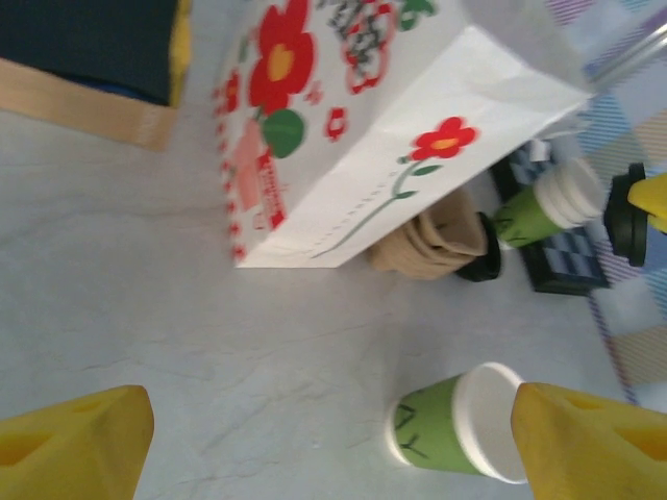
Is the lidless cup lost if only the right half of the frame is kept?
no
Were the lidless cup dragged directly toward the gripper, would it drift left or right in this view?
left
